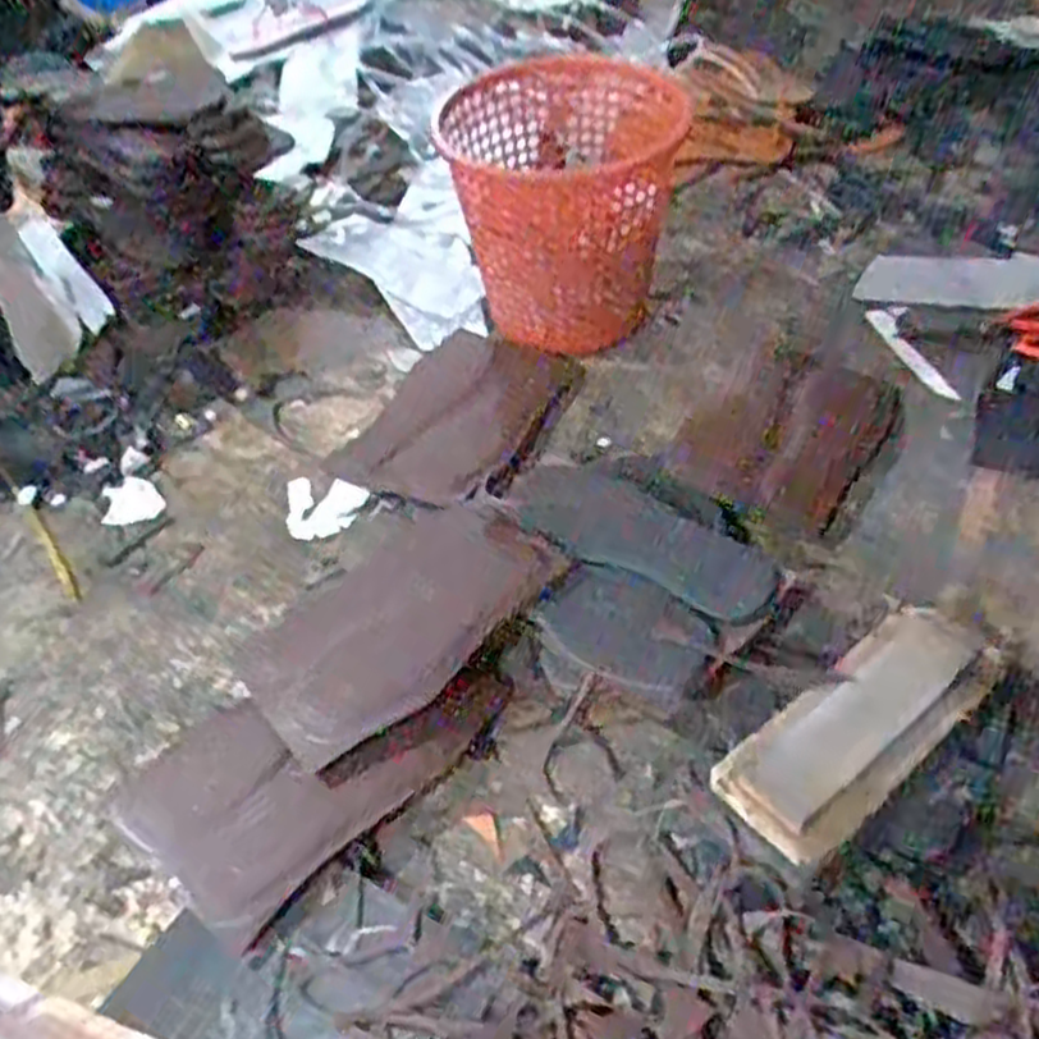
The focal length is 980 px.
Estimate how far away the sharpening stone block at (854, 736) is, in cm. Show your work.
Endpoints: (756, 833), (965, 626)
Real span ≈ 20.1 cm
Span in pixels = √((965 − 756)² + (833 − 626)²) = 294 px
Distance from the camera = focal length × real span ÷ span in pixels = 980 × 20.1 ÷ 294 = 67.0 cm
